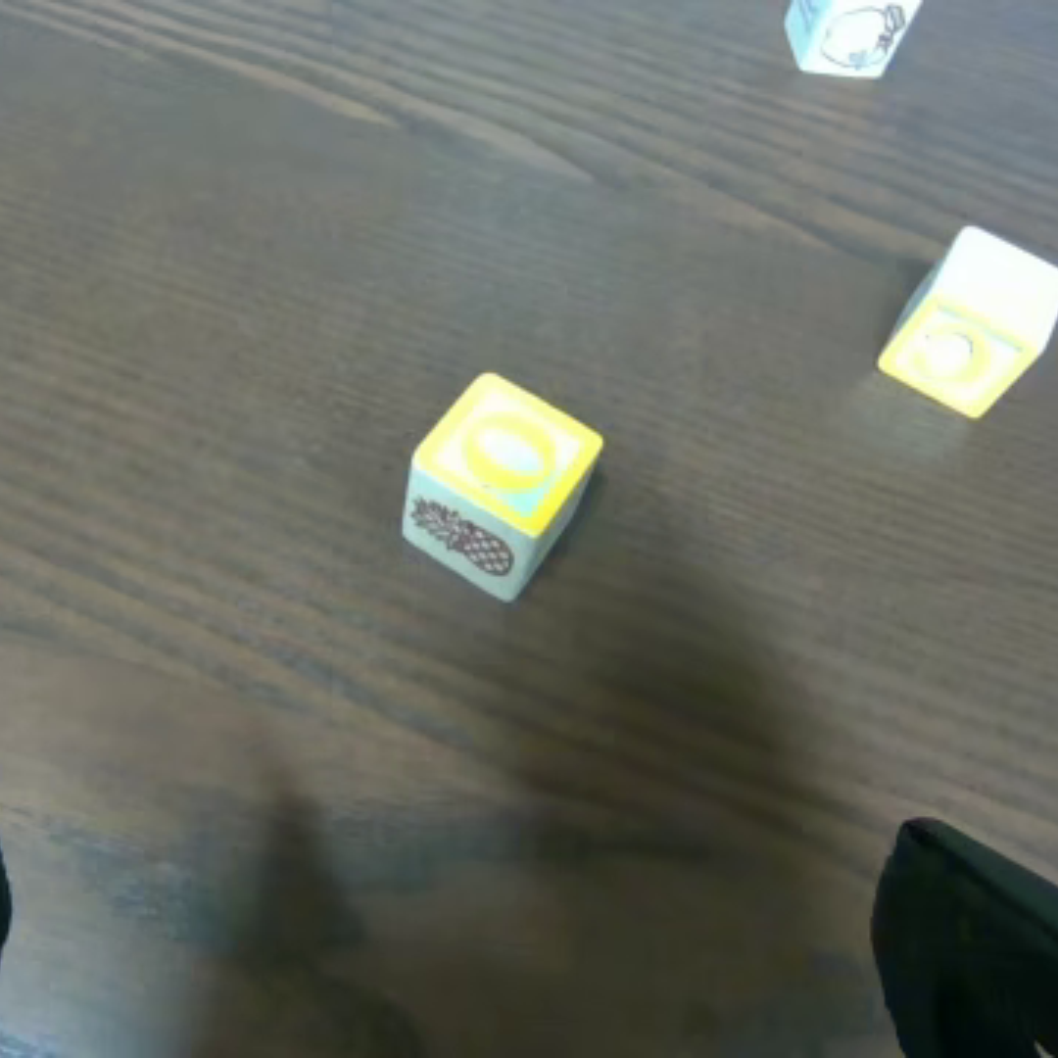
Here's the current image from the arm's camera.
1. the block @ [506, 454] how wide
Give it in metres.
~0.031 m.
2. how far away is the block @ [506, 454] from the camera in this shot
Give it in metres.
~0.192 m.
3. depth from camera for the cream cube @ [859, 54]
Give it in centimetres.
~31.7 cm.
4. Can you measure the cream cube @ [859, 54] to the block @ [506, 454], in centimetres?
~23.0 cm.
